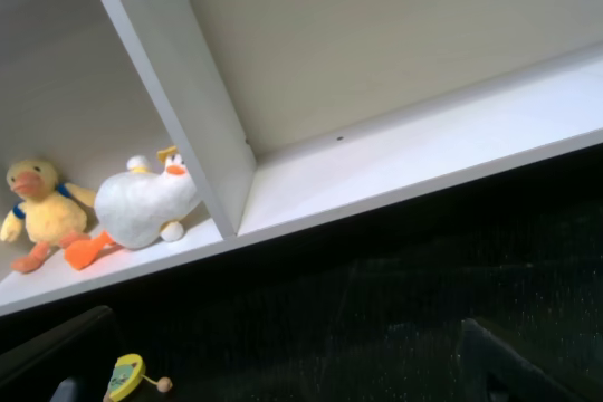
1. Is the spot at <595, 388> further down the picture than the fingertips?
Yes
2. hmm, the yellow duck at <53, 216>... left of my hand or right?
Left
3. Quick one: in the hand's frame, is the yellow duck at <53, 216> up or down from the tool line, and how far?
5.5 in down
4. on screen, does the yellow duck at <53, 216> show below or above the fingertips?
Above
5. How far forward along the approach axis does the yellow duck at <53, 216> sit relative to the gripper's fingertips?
Roughly 11.4 in
